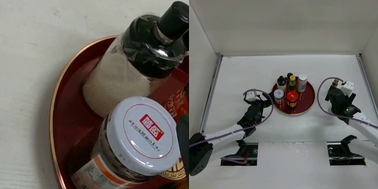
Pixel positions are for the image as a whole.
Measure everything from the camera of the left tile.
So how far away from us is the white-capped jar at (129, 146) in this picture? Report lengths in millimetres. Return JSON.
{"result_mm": 217}
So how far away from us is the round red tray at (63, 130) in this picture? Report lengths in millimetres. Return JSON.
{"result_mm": 313}
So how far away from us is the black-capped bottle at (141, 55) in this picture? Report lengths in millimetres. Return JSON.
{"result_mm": 266}
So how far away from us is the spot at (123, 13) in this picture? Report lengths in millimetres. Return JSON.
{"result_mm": 464}
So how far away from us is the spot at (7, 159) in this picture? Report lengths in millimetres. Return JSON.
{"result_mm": 276}
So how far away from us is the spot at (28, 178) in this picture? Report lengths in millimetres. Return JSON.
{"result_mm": 276}
